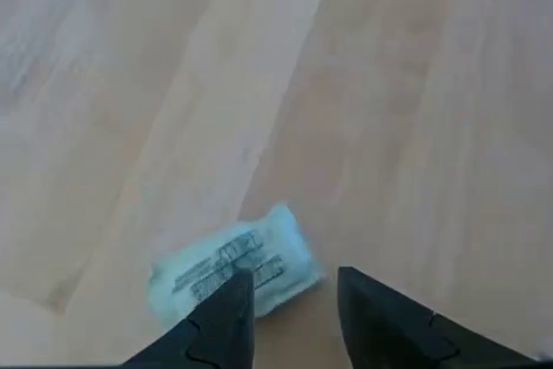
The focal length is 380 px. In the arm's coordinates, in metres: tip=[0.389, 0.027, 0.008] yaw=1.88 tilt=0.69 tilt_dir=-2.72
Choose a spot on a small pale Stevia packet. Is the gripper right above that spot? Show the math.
Small pale Stevia packet: pixel (261, 246)
Spot straight below the gripper: (293, 283)
Gap right in the image ≈ -0.010 m
Gap up in the image ≈ 0.013 m
Image right, in the arm's axes = (cos(yaw), sin(yaw)) = (cos(1.88), sin(1.88)) = (-0.304, 0.953)
Image up, in the arm's axes = (-sin(yaw), cos(yaw)) = (-0.953, -0.304)
Move = gap right * image right + gap up * image up = -0.010 * (-0.304, 0.953) + 0.013 * (-0.953, -0.304) = (-0.009, -0.013) m
Goal = tip + move = (0.389, 0.027) + (-0.009, -0.013) = (0.380, 0.014) m
Length of the move = sqrt((-0.009)^2 + (-0.013)^2) = 0.016 m
Lined up (within 0.02 m)? 0.016 < 0.02, so yes
